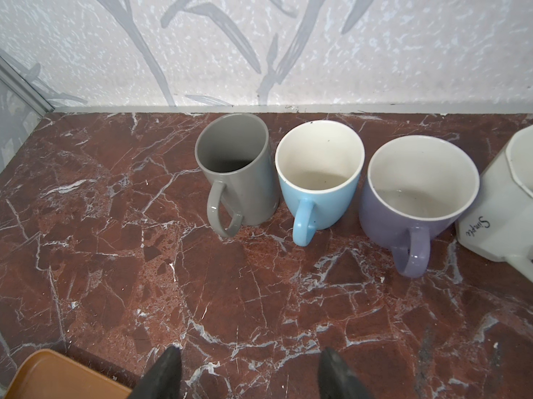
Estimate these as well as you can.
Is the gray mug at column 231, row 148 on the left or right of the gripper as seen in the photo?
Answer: Left
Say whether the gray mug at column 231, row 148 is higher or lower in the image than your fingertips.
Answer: Higher
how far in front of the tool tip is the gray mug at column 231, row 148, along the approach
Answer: 0.240 m
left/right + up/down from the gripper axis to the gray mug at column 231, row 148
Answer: 0.013 m left; 0.025 m up
